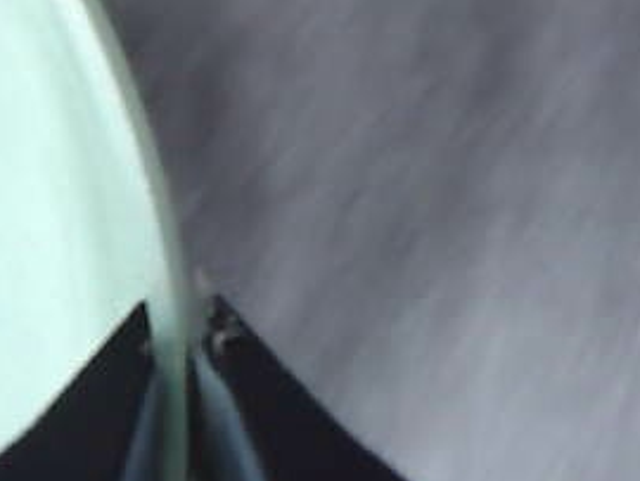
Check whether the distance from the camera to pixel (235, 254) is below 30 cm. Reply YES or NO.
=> YES.
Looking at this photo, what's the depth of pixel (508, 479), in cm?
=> 19.9 cm, roughly.
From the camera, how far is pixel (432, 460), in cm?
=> I'd say 20.2 cm.
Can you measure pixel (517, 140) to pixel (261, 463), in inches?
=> Approximately 4.7 in.
